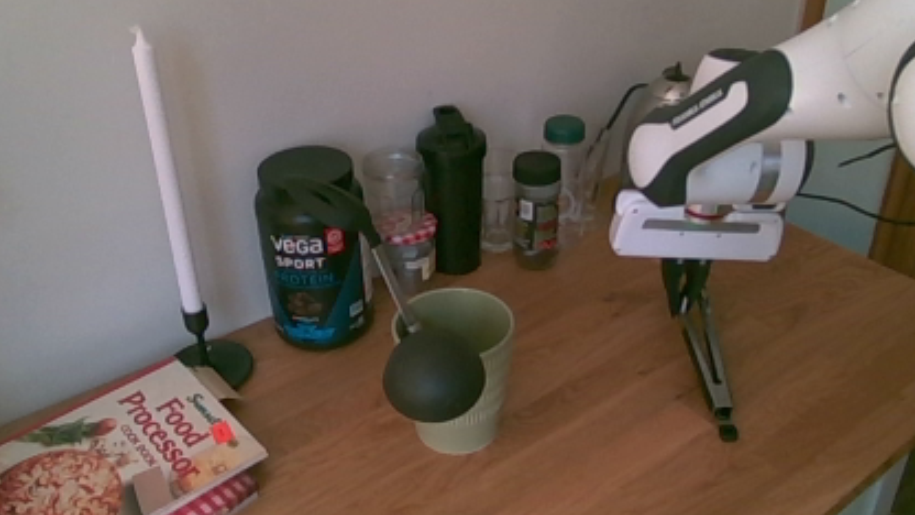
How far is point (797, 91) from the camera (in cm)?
65.6
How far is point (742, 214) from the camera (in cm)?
98.0
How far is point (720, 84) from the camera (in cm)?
72.2
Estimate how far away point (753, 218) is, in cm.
98.3
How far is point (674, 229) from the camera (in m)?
1.003
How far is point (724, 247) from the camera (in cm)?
101.6
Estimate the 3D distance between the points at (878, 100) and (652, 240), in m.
0.424
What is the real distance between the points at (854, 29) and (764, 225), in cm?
42.6
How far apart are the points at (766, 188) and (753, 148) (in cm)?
4.3
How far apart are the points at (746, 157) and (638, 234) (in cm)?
20.7
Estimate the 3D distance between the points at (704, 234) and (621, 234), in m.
0.097
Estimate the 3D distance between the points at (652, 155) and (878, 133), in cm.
22.0
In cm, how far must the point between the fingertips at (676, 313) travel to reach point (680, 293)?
4.1
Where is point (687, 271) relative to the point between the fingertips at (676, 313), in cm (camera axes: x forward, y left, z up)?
-4.8, -0.1, 5.5
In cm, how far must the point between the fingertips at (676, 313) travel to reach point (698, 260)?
9.0
